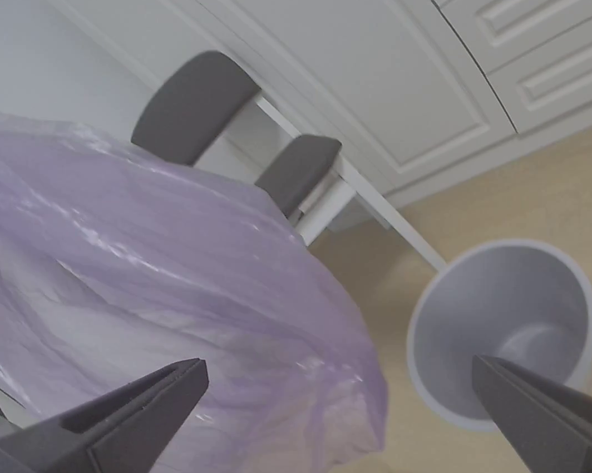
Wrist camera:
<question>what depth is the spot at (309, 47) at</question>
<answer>61.1 centimetres</answer>
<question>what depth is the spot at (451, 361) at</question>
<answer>36.7 centimetres</answer>
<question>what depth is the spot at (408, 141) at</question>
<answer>72.2 centimetres</answer>
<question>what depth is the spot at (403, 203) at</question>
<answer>93.2 centimetres</answer>
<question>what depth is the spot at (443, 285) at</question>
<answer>36.8 centimetres</answer>
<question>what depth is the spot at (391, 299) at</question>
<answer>74.0 centimetres</answer>
